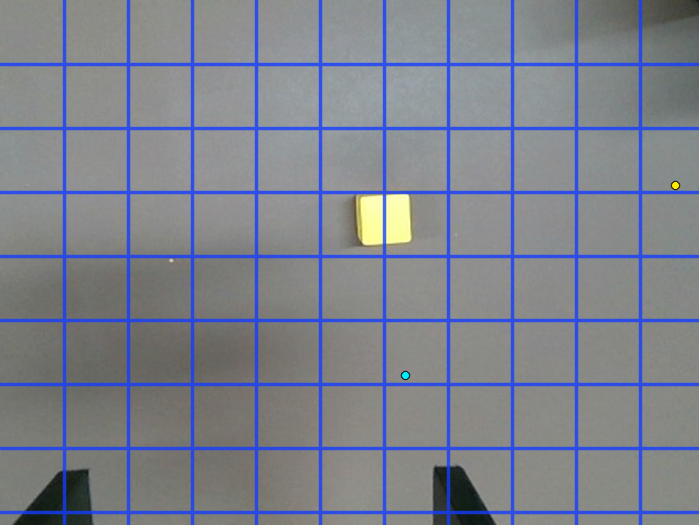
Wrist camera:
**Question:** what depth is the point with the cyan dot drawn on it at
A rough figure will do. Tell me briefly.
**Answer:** Around 675 mm.

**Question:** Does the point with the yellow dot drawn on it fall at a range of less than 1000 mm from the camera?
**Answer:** yes

